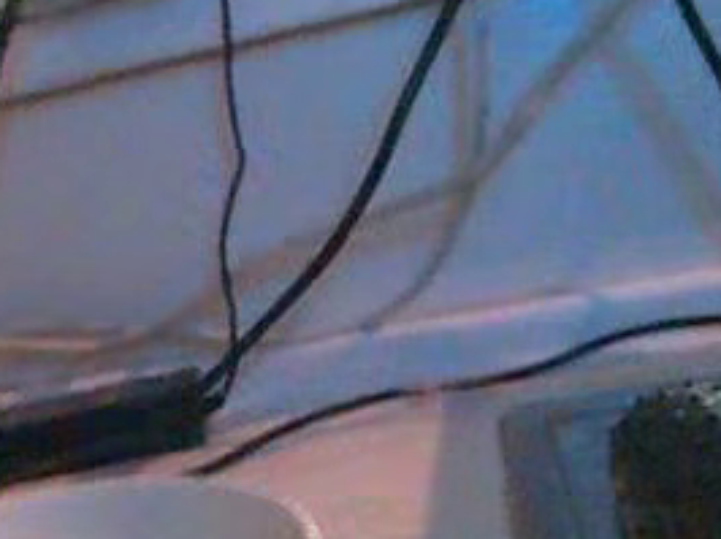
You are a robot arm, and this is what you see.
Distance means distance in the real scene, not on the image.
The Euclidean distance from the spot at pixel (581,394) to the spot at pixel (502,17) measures 18 centimeters.
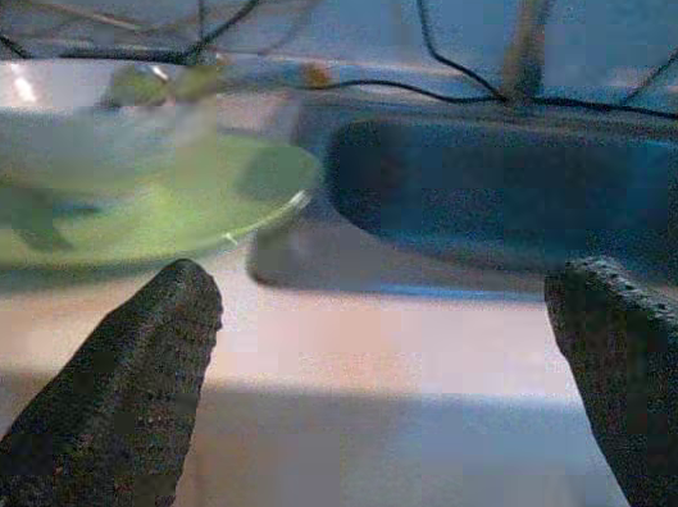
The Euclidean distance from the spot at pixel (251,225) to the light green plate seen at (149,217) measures 6 centimeters.
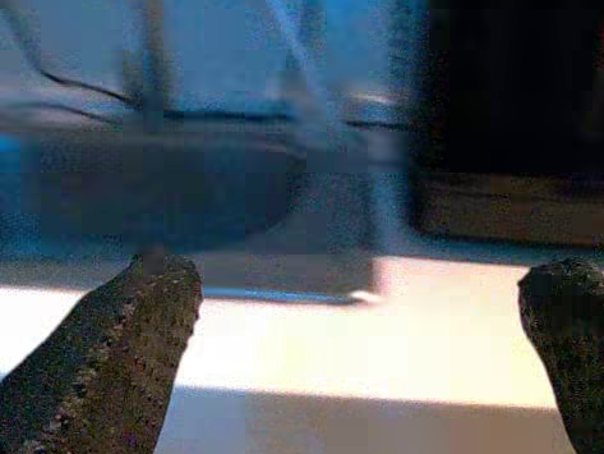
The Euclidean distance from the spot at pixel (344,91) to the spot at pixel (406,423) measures 54 centimeters.
